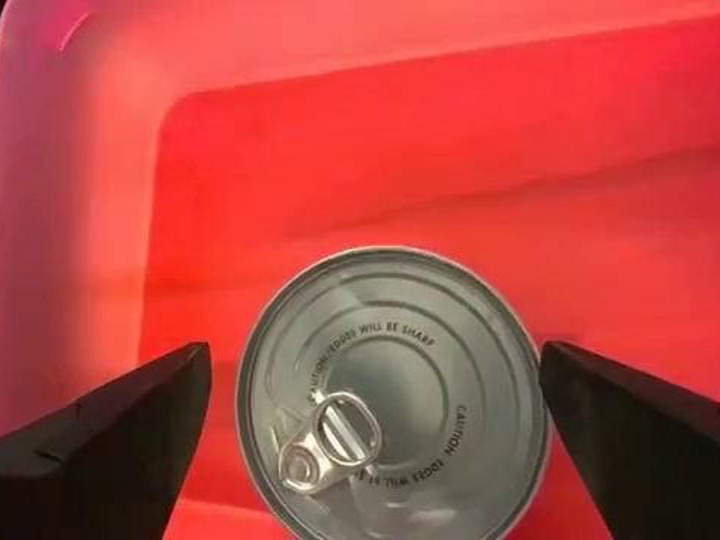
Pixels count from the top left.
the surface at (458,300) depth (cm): 12.3
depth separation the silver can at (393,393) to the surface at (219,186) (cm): 7.2
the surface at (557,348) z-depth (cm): 10.5
